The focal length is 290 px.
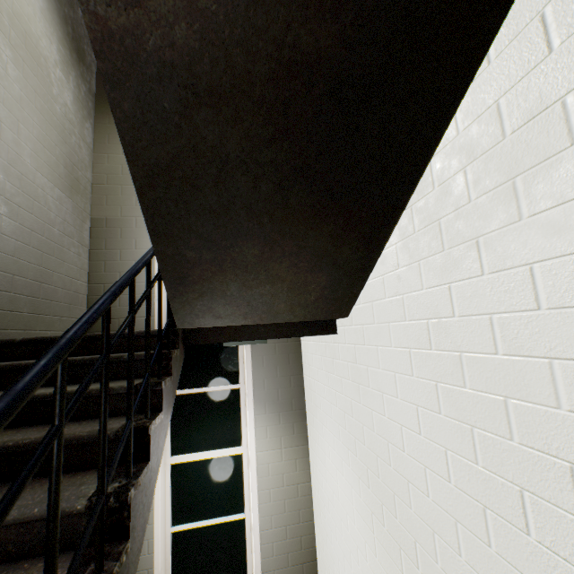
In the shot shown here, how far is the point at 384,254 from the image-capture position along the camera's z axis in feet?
6.58

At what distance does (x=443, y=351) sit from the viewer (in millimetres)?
1480

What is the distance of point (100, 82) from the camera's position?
4.53 m

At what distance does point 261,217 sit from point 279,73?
0.69m

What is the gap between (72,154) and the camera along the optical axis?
12.2ft

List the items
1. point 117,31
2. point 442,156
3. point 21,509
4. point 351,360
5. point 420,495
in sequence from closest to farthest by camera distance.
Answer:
point 117,31
point 21,509
point 442,156
point 420,495
point 351,360

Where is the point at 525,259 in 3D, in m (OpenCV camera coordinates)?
(0.88, -0.10, 1.06)

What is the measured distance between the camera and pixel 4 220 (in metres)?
2.55

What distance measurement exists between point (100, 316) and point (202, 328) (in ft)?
5.54

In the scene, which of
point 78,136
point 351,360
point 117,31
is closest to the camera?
point 117,31

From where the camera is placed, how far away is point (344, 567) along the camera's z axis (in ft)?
9.73

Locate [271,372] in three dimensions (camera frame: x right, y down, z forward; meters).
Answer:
(-0.24, 1.28, 4.30)

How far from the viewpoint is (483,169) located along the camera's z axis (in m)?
1.21

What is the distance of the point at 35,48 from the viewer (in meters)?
3.06

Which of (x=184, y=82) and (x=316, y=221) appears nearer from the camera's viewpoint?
(x=184, y=82)

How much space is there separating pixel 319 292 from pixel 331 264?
0.33 meters

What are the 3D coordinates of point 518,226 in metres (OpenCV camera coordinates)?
(0.87, -0.23, 1.08)

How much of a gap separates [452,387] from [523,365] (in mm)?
411

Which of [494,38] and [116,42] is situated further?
[494,38]

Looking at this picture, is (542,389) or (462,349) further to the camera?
(462,349)

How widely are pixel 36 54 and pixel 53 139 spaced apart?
823 mm

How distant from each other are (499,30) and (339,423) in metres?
3.06

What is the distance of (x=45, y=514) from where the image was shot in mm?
1103
